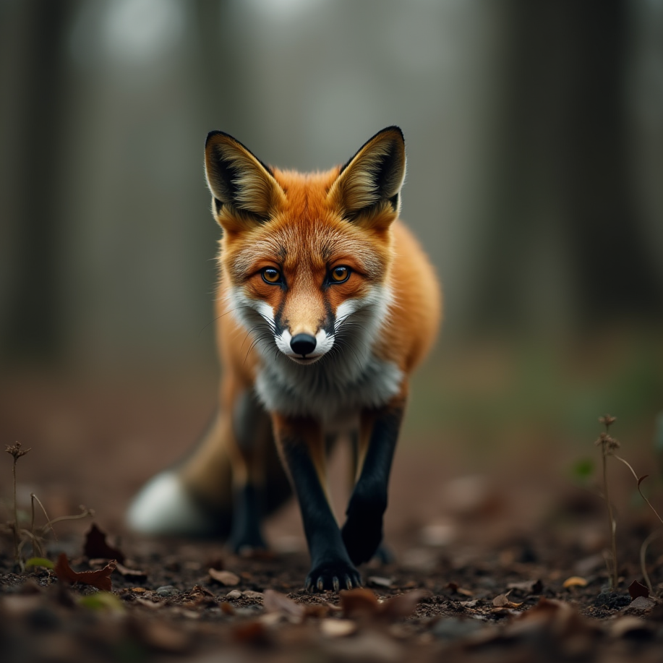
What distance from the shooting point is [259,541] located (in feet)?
13.6

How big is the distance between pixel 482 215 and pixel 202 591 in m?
6.59

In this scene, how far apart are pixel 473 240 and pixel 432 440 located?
8.11 feet

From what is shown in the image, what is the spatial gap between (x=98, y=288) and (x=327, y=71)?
7.60 m

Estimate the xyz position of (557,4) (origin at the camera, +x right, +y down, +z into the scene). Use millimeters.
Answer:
(2408, -3480, 7395)

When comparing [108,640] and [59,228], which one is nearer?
[108,640]

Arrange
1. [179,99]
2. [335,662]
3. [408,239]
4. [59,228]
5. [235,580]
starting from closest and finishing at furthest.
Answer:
[335,662]
[235,580]
[408,239]
[59,228]
[179,99]

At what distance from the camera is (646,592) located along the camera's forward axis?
265 cm

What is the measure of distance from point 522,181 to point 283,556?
565 cm

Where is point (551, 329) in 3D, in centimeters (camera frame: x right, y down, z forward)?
(244, -3, 776)

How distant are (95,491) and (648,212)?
5.90 metres

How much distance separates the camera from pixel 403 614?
2.24 metres

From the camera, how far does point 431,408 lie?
29.5ft

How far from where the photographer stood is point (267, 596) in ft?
7.82

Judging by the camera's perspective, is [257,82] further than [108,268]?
No

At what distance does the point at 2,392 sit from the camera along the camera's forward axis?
31.0 ft

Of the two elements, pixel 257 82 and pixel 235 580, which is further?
pixel 257 82

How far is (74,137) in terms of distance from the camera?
938cm

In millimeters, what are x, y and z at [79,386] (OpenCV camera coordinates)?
(-3867, 844, 10595)

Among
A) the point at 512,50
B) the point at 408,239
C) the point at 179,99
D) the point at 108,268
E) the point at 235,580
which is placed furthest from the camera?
the point at 108,268

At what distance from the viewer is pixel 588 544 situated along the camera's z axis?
3.99 m

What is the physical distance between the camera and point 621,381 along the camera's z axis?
21.8ft

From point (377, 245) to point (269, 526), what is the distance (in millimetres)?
3428
